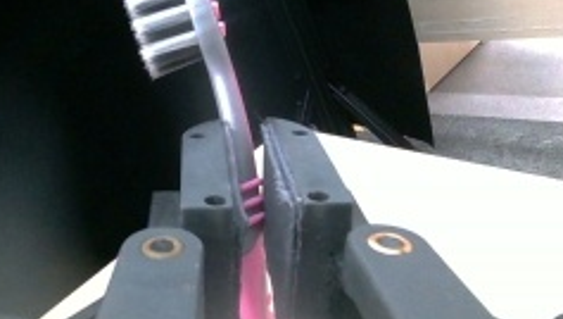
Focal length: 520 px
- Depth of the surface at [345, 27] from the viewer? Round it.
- About 1.42 m from the camera.
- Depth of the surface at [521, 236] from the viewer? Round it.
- About 0.39 m from the camera.
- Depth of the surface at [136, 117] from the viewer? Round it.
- About 1.32 m from the camera.
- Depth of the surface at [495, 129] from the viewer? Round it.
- About 1.65 m from the camera.
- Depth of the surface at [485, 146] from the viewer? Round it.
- About 1.60 m from the camera.
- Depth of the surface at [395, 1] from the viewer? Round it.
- About 1.27 m from the camera.
